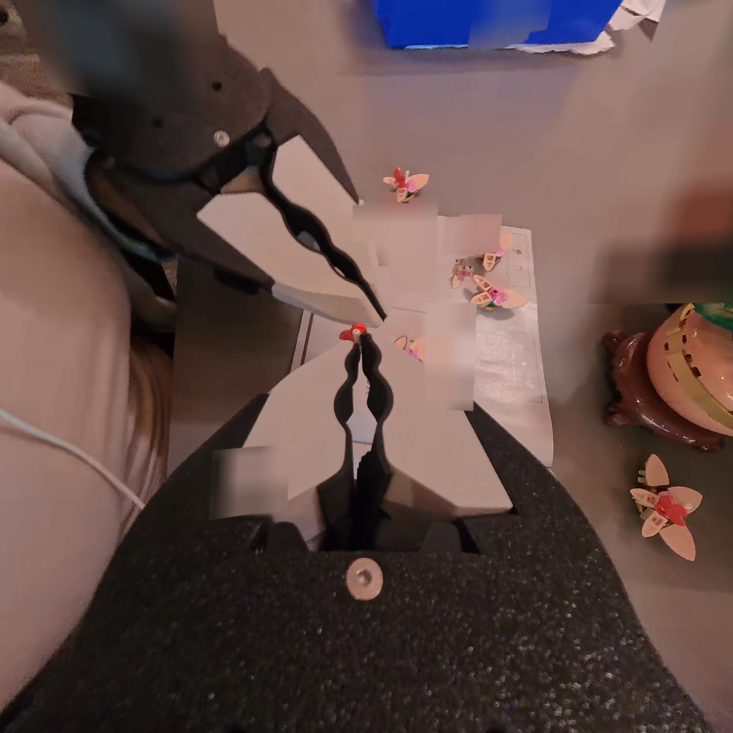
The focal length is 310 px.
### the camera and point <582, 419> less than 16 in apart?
yes

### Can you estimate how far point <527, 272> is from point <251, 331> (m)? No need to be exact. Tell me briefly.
The straight-line distance between point <251, 331> and point <527, 272> is 0.22 m.

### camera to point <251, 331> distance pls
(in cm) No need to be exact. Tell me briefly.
Point <251, 331> is at a depth of 22 cm.

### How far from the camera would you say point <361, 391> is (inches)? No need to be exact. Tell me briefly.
Looking through the camera, point <361, 391> is about 8 in away.

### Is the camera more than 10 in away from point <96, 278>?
no

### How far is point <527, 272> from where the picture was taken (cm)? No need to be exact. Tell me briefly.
From the lens, point <527, 272> is about 25 cm away.

